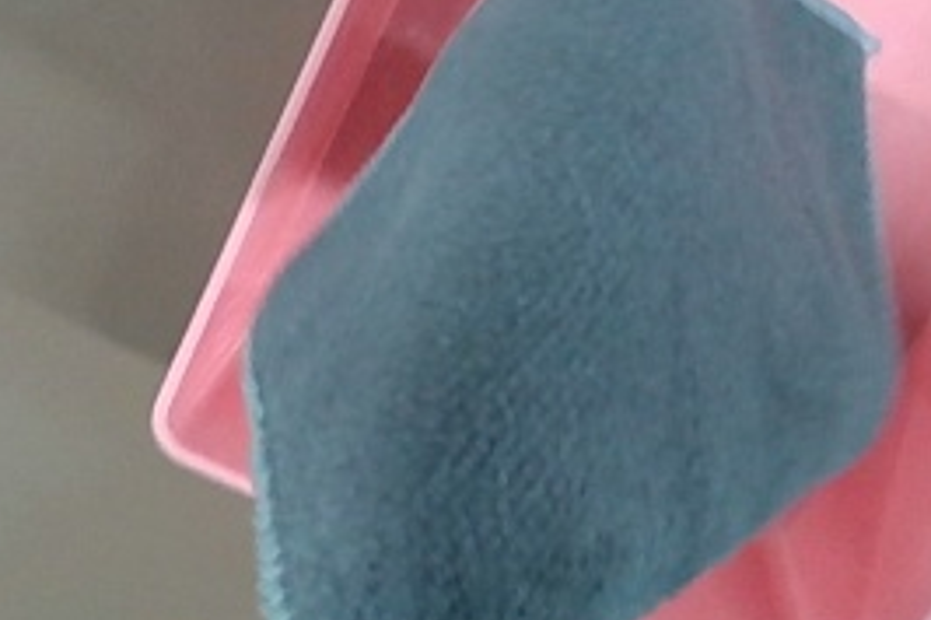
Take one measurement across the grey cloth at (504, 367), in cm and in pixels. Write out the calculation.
Actual span ≈ 6.0 cm
Endpoints: (356, 187), (683, 584)
Span in pixels = √((683 − 356)² + (584 − 187)²) = 514 px
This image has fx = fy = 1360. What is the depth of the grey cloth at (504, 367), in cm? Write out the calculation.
Distance = focal length × actual span ÷ span in pixels = 1360 × 6.0 ÷ 514 = 15.9 cm
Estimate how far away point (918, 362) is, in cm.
47.7
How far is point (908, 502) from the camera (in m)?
0.45
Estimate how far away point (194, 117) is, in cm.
48.0
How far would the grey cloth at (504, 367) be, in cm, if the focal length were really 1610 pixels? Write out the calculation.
Distance = focal length × actual span ÷ span in pixels = 1610 × 6.0 ÷ 514 = 18.8 cm
